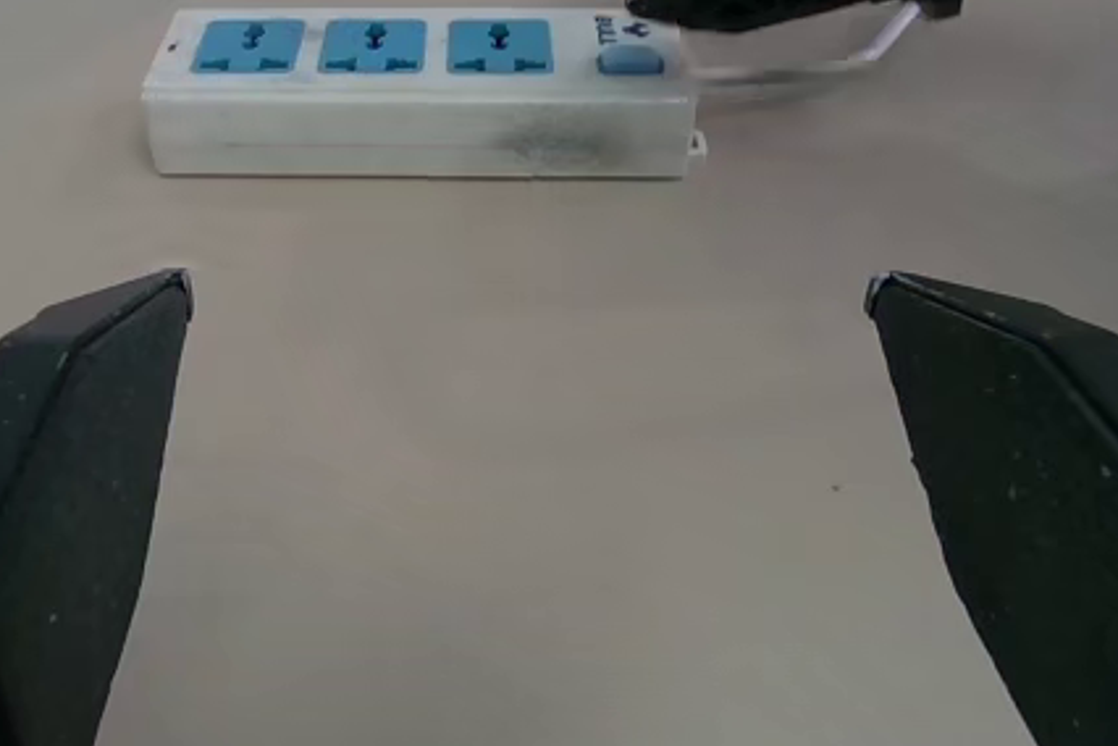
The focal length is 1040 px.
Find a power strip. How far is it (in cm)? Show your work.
Location: (570, 95)
Endpoints: (145, 93), (696, 93)
Size in pixels = 696 − 145 = 551 px
True size ≈ 17.2 cm
Distance from the camera = focal length × true size / size in pixels = 1040 × 17.2 / 551 = 32.5 cm
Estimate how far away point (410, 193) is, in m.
0.334
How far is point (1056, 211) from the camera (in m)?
0.319
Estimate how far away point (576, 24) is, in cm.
34.7
